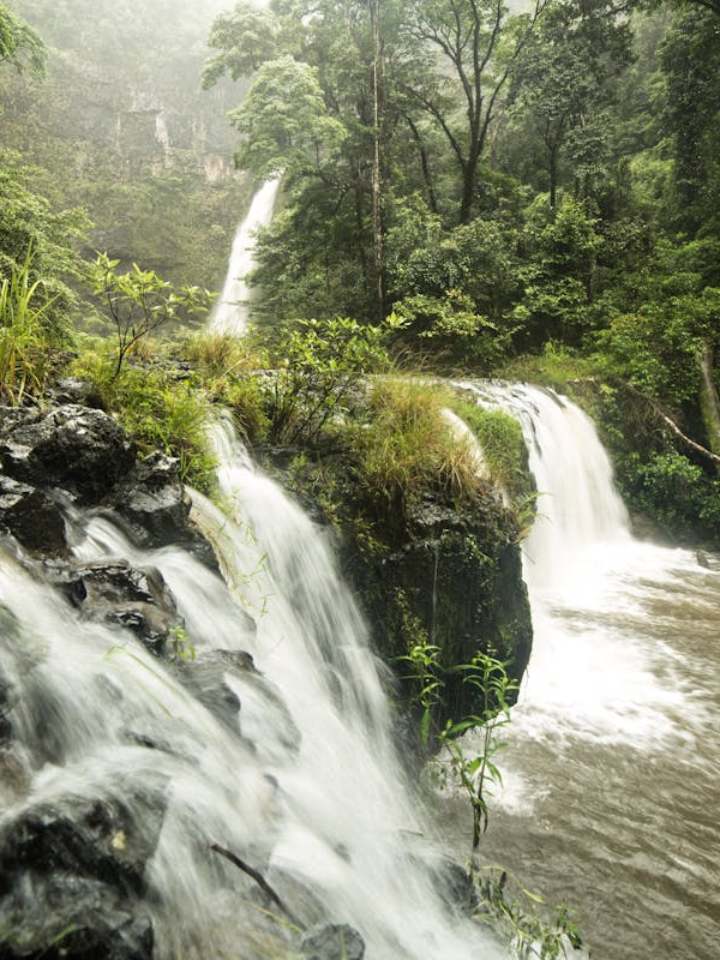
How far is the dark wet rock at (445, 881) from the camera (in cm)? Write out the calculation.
Opposite edges: (436, 858), (474, 914)
Physical size: about 29.7 cm
Size in the image = sqrt((474 - 436)^2 + (914 - 858)^2) = 68 px
Focal length: about 540 px
Distance from the camera = focal length * physical size / size in the image = 540 * 29.7 / 68 = 235.9 cm
